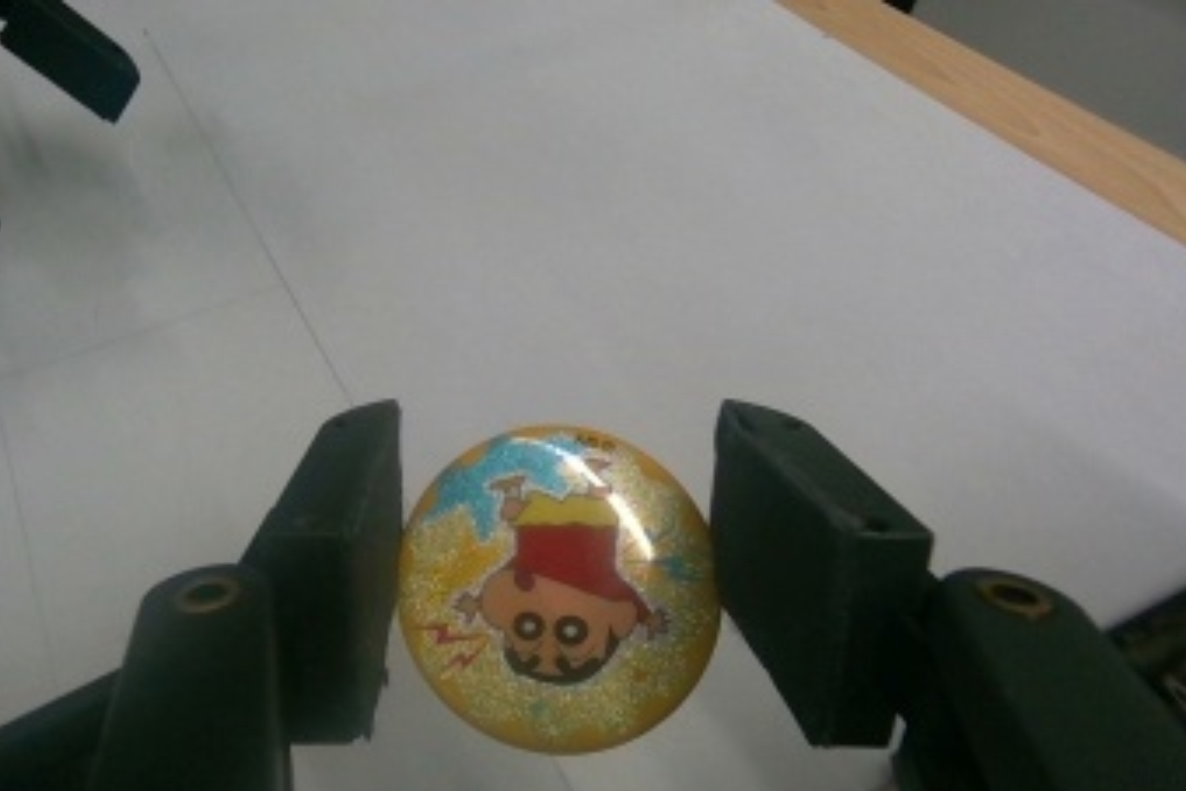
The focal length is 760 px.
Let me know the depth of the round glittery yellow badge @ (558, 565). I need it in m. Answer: 0.083 m
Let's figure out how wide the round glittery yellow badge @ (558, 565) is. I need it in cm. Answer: 3.5 cm
